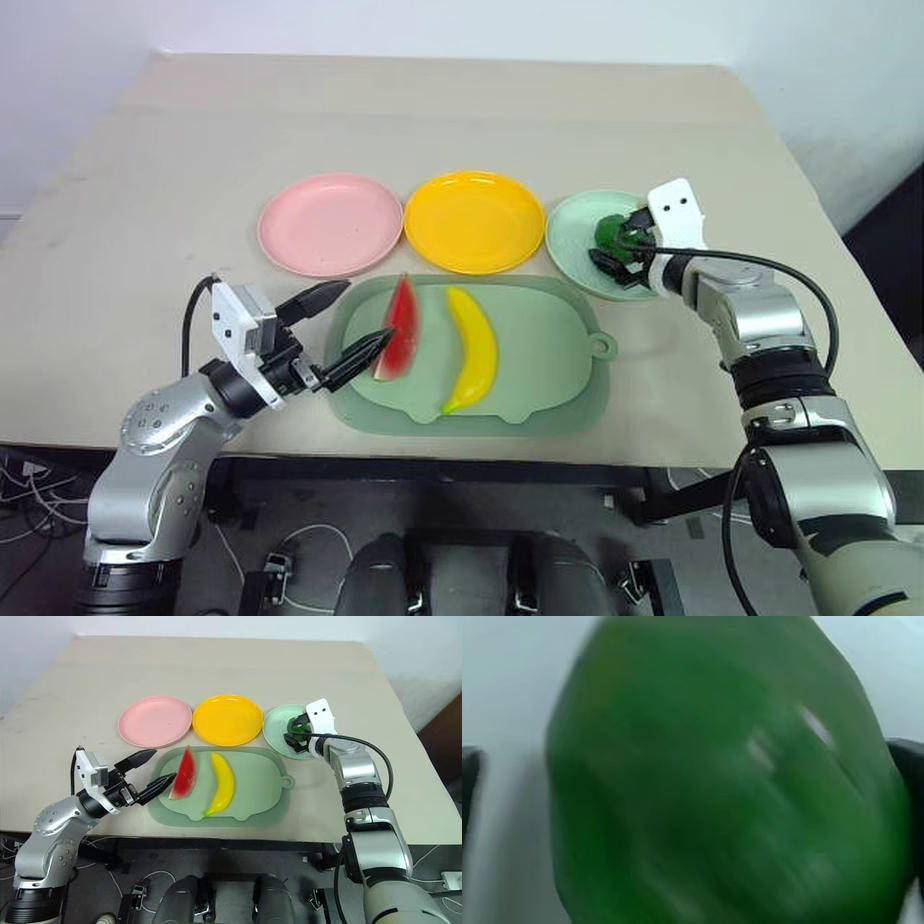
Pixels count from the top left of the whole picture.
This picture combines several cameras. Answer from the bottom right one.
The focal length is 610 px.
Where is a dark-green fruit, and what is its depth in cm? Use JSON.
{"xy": [730, 806], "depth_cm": 7.2}
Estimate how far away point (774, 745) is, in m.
0.07
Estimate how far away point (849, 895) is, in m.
0.07
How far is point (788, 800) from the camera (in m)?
0.07
